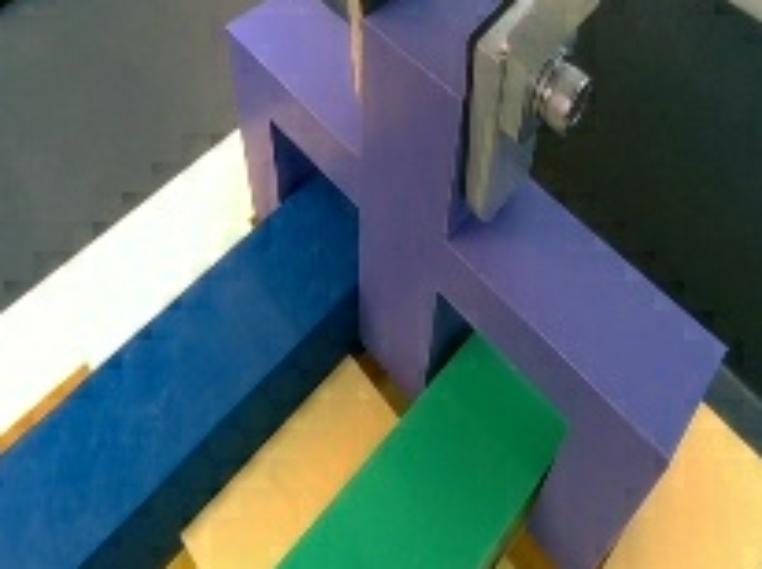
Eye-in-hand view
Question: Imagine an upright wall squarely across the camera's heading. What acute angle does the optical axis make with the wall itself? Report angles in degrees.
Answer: 32 deg.

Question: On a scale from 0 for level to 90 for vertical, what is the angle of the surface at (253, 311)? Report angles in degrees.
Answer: 1 deg.

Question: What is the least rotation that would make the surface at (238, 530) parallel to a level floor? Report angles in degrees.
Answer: 3 deg.

